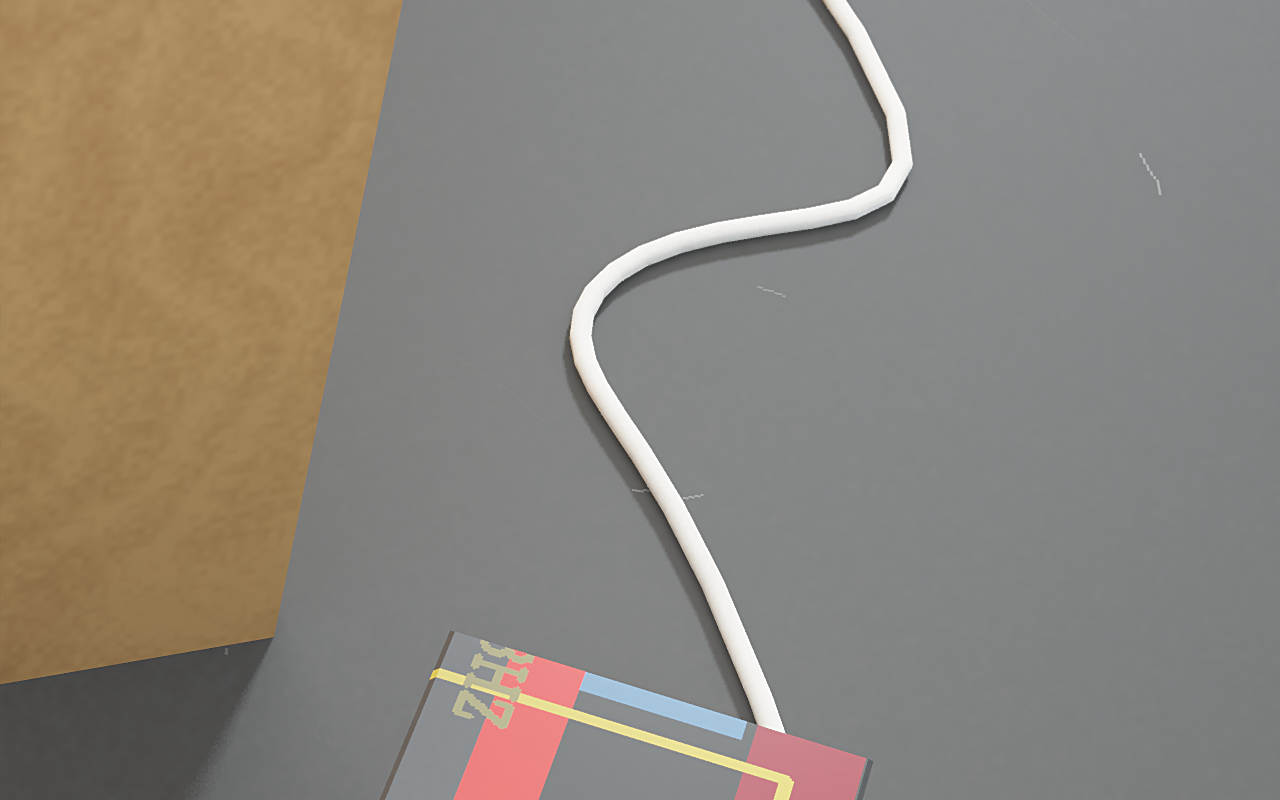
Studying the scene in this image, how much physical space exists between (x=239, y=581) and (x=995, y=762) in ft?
0.421

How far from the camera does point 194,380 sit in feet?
2.153

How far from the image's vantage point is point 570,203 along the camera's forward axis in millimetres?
813

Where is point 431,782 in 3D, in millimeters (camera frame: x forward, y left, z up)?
(578, 28, -51)

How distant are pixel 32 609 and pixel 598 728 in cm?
11.9

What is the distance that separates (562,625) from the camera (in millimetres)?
718

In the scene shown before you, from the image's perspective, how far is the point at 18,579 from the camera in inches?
26.23

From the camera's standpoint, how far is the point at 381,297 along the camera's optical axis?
77.8 cm

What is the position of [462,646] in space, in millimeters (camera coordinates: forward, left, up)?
(601, 25, -34)

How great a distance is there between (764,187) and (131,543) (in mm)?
199

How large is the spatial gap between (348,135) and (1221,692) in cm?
19.5

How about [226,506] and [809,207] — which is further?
[809,207]

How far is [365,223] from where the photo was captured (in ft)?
2.608

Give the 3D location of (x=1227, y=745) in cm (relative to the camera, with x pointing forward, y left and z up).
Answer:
(72.8, -9.9, -5.8)

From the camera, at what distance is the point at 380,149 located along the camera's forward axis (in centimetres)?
81.5

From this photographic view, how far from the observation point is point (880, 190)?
0.831m

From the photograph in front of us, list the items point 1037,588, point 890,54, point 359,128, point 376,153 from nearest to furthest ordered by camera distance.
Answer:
point 359,128 < point 1037,588 < point 376,153 < point 890,54

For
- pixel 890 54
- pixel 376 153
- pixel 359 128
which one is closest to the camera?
pixel 359 128

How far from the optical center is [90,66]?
23.94 inches

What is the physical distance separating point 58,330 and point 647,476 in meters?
0.144

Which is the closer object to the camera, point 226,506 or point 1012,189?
point 226,506

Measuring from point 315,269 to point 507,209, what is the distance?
158 millimetres
